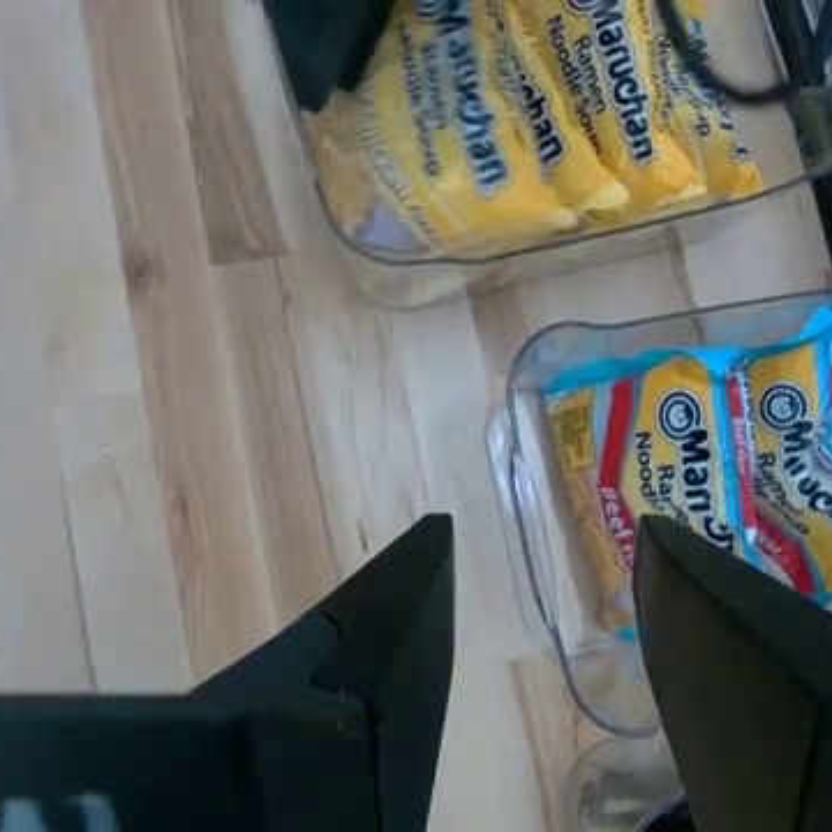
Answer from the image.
distance gripper fingertips→the yellow-orange packets @ (x=535, y=123), in centimeters? Just the number. -> 28.7
